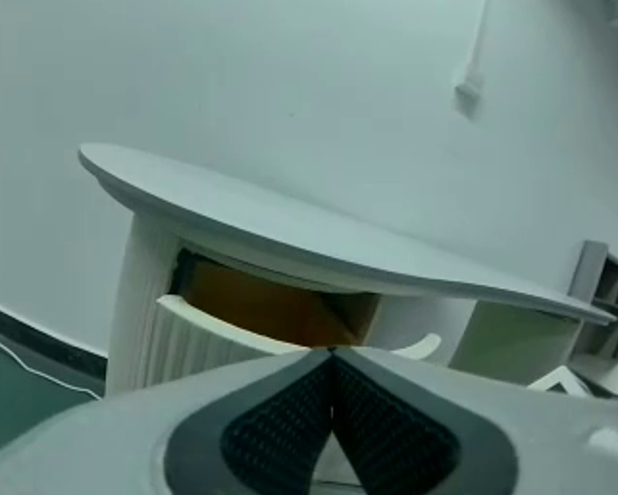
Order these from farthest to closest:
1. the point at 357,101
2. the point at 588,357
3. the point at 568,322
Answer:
the point at 588,357 → the point at 357,101 → the point at 568,322

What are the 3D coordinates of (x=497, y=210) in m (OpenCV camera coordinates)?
(0.707, -0.123, 0.953)

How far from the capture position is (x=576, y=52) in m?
0.871

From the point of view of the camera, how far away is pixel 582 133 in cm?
97.1

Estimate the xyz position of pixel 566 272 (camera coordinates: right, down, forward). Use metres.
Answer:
(1.253, 0.164, 1.123)

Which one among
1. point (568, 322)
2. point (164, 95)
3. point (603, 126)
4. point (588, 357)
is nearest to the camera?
point (568, 322)

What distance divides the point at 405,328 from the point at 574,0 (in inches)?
72.70

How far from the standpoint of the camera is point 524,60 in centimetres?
83.5

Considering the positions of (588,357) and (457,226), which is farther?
(588,357)

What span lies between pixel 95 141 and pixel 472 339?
1.140m

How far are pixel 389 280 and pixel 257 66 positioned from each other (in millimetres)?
749

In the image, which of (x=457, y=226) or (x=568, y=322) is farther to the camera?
(x=457, y=226)

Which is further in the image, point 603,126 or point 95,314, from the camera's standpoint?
point 603,126

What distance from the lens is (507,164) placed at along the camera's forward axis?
91.9 cm

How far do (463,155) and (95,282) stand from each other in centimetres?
122.6

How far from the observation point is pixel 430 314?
923 millimetres

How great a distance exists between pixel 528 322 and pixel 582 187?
3.443 ft

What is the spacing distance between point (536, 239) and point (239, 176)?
1.197 metres

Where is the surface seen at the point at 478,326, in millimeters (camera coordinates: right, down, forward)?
(429, 215, 673)

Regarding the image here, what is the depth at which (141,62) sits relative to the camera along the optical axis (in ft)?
2.132

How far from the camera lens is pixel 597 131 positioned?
0.992 metres

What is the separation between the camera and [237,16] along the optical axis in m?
0.660

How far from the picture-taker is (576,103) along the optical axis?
92.8cm
